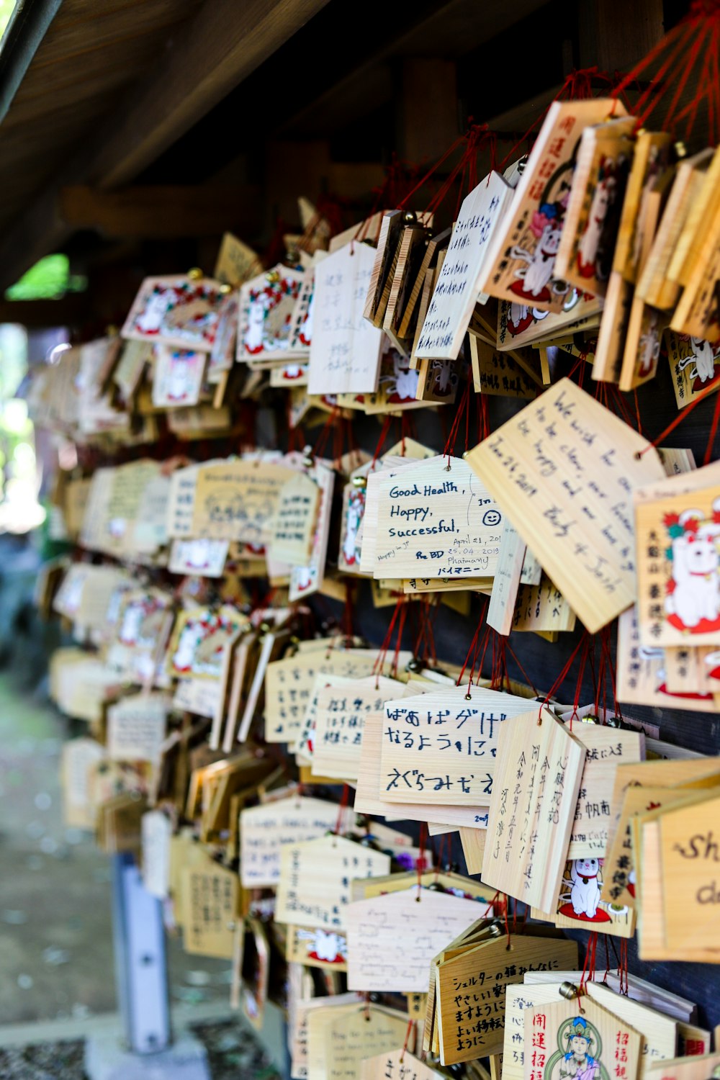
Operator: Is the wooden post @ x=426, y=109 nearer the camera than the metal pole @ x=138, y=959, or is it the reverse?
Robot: The wooden post, by the look of it.
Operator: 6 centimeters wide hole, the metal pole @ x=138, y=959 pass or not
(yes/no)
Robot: No
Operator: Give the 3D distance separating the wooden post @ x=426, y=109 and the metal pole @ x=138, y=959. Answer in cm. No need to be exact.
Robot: 188 centimeters or so.
